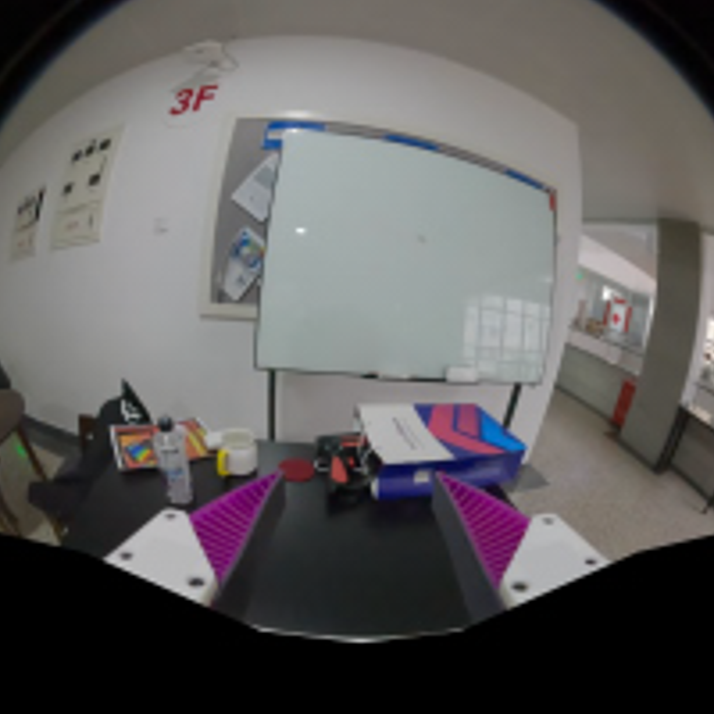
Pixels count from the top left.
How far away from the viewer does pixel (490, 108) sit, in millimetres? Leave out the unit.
1210
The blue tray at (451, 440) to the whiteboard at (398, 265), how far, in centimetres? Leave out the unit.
62.2
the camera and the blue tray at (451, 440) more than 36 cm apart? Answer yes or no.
Yes.
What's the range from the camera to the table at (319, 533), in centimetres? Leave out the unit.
52.2
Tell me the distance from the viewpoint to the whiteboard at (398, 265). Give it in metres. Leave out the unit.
1.055
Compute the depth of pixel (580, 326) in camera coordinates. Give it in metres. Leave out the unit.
3.861
